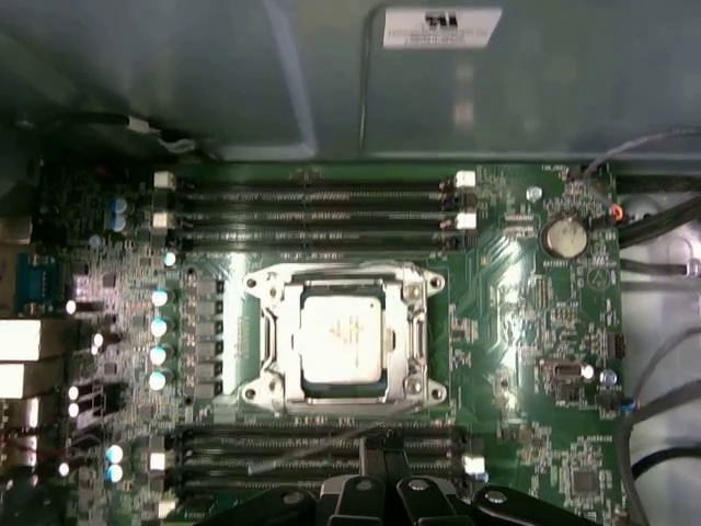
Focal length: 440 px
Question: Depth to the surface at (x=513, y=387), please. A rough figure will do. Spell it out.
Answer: twenty-two centimetres

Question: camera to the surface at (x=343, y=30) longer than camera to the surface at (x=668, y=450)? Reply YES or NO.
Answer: NO

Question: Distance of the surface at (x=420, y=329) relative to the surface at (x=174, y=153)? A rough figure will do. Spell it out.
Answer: fifteen centimetres

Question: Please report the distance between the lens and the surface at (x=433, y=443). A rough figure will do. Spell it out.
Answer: twenty-one centimetres

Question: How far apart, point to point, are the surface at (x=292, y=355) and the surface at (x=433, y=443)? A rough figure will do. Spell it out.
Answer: eight centimetres

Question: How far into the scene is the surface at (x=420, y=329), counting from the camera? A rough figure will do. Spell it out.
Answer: twenty-two centimetres

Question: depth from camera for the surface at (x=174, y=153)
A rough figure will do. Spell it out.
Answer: twenty-two centimetres

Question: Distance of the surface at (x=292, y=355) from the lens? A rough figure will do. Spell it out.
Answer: twenty-one centimetres

